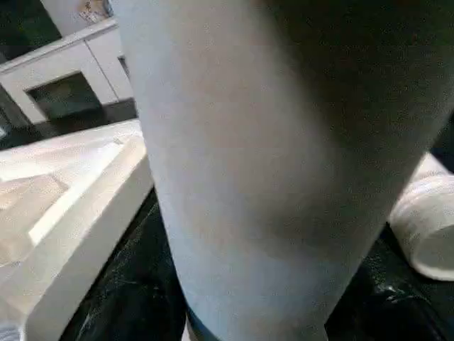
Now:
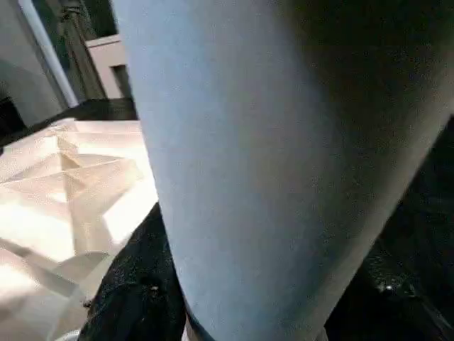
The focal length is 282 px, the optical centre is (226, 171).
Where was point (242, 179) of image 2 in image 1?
out of view
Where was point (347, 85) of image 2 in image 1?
on the gripper
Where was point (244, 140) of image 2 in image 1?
out of view
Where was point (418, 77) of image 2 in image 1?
on the gripper
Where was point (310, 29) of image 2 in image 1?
on the gripper
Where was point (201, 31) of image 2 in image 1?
out of view
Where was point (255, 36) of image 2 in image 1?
out of view
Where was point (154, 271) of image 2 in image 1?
on the gripper
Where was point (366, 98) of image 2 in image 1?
on the gripper
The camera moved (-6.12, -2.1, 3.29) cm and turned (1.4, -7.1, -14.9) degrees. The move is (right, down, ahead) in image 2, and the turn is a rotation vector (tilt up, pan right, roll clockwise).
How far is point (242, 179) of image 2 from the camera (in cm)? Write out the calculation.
In image 1: out of view, so can't triangulate
Depth by eye ≈ 4.7 cm
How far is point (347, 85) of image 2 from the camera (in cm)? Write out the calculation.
In image 1: it moves with the camera, so can't triangulate
Depth by eye ≈ 3.7 cm
